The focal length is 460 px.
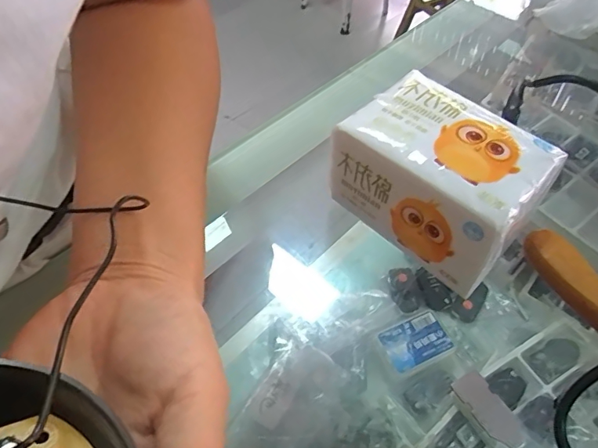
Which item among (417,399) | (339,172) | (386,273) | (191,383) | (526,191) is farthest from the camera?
(386,273)

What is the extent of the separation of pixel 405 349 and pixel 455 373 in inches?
2.87

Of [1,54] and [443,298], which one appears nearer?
[1,54]

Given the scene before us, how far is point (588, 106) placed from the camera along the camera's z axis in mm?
647

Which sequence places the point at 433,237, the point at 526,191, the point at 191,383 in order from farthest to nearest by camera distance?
the point at 433,237 → the point at 526,191 → the point at 191,383

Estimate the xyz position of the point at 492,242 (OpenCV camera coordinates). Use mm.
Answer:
(102, 10, 234)

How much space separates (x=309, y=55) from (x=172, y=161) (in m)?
2.106

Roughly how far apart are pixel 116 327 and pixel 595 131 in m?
0.704

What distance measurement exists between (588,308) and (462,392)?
0.311ft

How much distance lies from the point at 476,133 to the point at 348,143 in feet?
0.245

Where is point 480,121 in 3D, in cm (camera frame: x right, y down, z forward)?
(11.0, -6.2, 26.9)

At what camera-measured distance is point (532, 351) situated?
51.9 centimetres

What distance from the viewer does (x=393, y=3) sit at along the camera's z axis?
2.034 m

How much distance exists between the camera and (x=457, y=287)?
0.273 meters

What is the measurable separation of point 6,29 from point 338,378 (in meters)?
0.457

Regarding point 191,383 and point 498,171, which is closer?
point 191,383

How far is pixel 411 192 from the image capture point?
0.844 feet

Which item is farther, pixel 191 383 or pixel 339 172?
pixel 339 172

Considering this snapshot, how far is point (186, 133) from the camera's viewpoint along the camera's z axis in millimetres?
240

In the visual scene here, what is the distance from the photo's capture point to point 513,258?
0.603 meters

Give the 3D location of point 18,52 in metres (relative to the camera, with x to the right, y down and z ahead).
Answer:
(-0.091, -0.056, 0.158)

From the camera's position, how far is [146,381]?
13.9 centimetres

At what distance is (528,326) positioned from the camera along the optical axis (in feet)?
1.890
